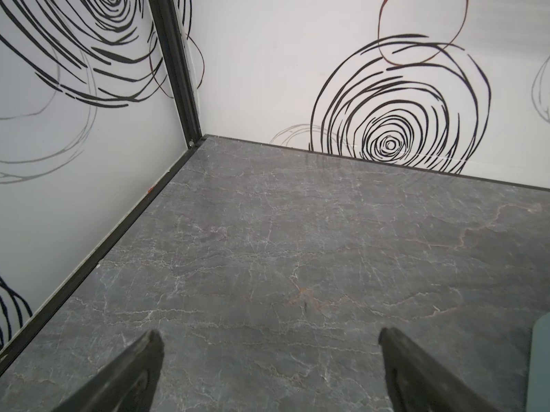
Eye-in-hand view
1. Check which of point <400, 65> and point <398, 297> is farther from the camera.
Point <400, 65> sits farther back.
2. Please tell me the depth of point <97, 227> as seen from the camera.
The camera is 352 mm from point <97, 227>.
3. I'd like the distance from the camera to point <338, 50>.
Close to 405 mm.
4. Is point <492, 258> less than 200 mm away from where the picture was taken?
No.
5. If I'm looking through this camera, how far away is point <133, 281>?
Point <133, 281> sits about 278 mm away.
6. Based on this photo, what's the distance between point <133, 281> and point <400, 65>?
That's roughly 511 mm.
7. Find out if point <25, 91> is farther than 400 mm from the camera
No.
